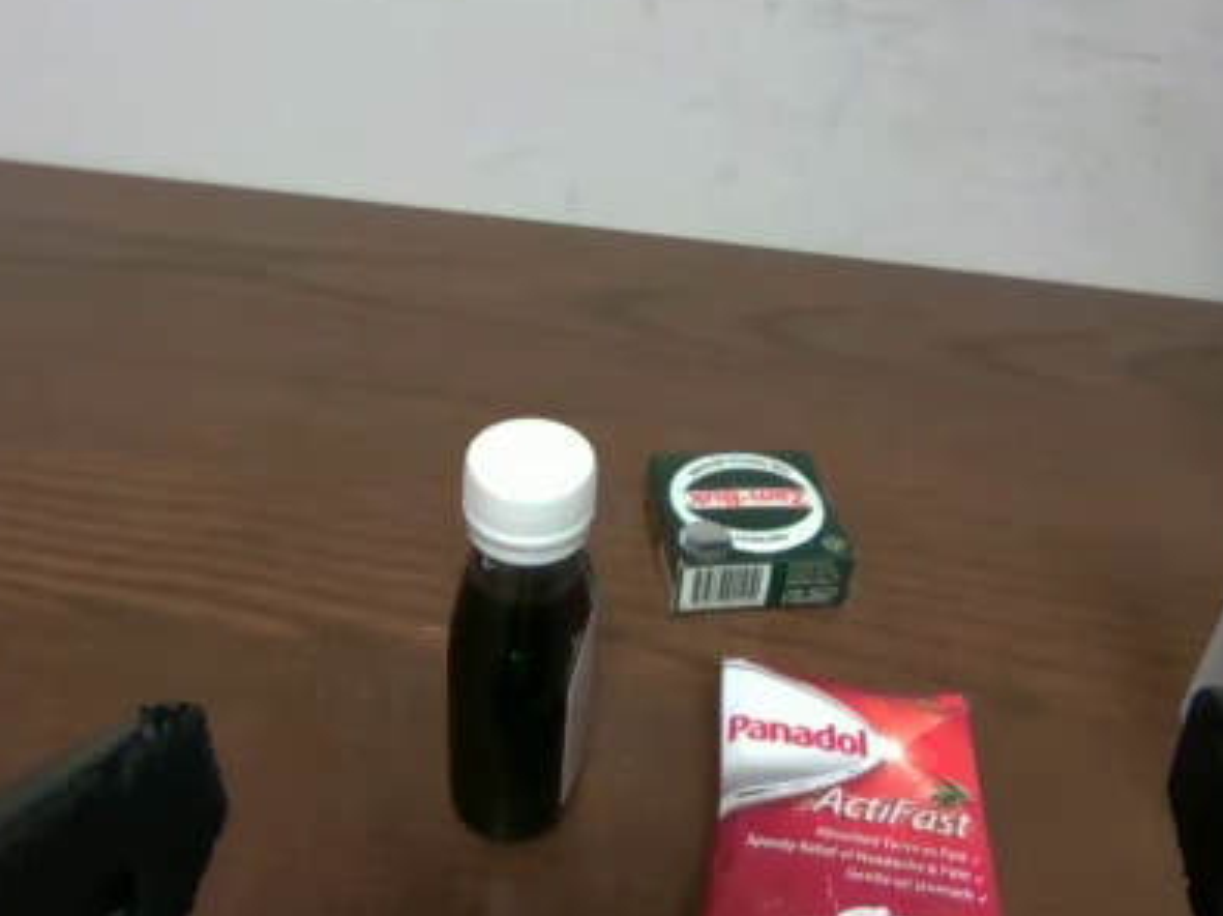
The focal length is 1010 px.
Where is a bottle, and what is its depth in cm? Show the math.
Location: (523, 619)
Opposite edges: (450, 623), (592, 636)
Apparent size = √((592 - 450)² + (636 - 623)²) = 143 px
Real size ≈ 3.4 cm
Depth = focal length × real size / apparent size = 1010 × 3.4 / 143 = 24.0 cm
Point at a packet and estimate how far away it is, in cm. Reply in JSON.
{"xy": [855, 864], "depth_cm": 23.4}
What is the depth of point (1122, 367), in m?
0.533
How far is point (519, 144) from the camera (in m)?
0.589
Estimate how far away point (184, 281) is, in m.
0.512
